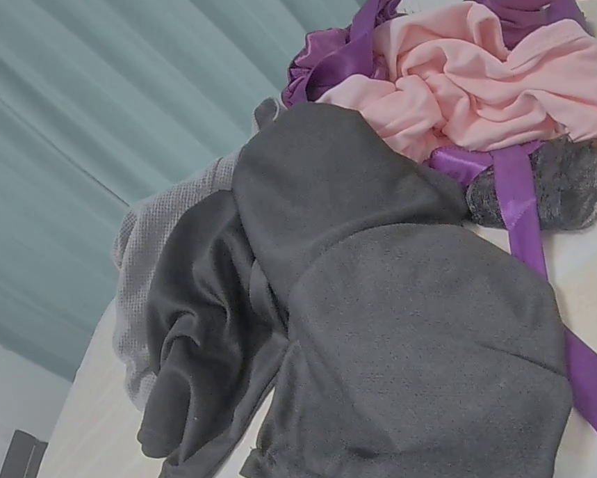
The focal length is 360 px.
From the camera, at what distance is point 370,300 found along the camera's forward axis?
14.4 centimetres

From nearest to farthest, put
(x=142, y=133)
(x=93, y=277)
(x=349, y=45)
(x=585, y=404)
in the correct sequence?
(x=585, y=404) → (x=349, y=45) → (x=142, y=133) → (x=93, y=277)

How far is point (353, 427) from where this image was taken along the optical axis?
0.413ft

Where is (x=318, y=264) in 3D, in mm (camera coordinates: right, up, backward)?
(9, -12, -173)

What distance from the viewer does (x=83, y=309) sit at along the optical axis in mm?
2058

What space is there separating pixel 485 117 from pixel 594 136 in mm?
66

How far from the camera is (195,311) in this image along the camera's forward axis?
0.239 m

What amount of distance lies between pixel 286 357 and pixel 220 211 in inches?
5.22

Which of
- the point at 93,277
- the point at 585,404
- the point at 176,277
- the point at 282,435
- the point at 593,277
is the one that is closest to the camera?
the point at 585,404

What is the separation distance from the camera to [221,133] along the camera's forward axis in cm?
150.7

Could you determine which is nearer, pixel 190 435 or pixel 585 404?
pixel 585 404

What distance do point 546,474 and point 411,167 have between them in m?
0.159

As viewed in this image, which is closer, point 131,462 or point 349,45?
point 349,45

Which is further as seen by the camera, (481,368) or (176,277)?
(176,277)

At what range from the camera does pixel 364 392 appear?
0.413 ft

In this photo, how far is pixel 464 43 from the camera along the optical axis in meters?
0.198

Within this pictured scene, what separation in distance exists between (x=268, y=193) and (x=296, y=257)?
5.8 centimetres

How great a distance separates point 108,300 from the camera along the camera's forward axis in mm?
2015

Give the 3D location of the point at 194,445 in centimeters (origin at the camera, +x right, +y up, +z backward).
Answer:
(-7.4, -12.4, -20.9)

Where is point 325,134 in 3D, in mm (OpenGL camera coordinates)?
(14, 60, -215)

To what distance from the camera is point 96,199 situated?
66.05 inches

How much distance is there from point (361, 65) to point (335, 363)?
0.187m

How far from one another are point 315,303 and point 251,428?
0.100 meters
